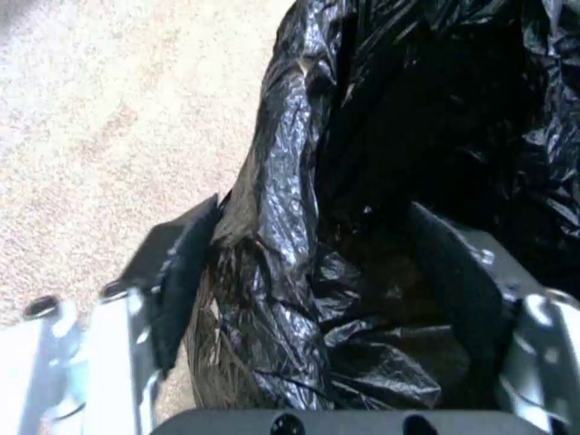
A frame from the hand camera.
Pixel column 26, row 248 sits 27.9 centimetres from the camera.
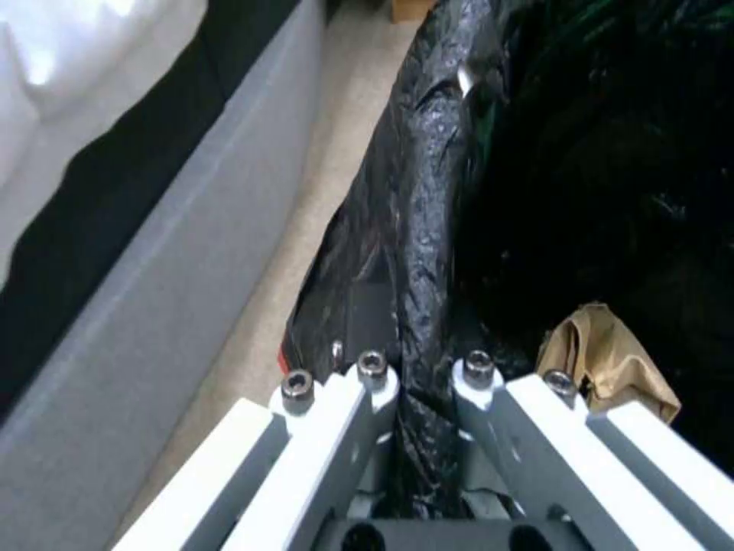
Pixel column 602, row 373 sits 21.4 centimetres from the camera.
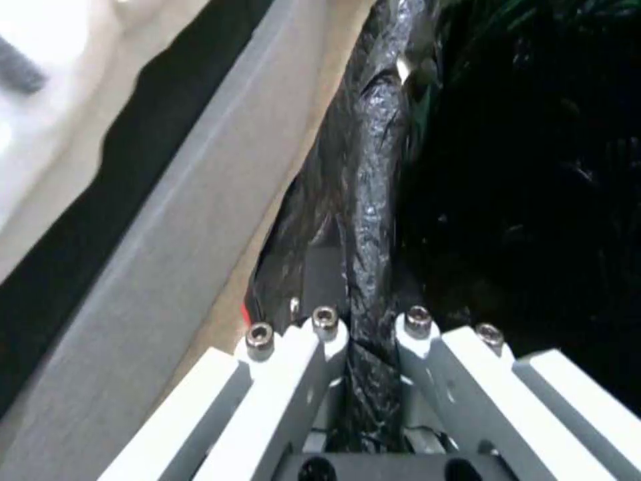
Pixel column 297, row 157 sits 64.1 centimetres from the camera.
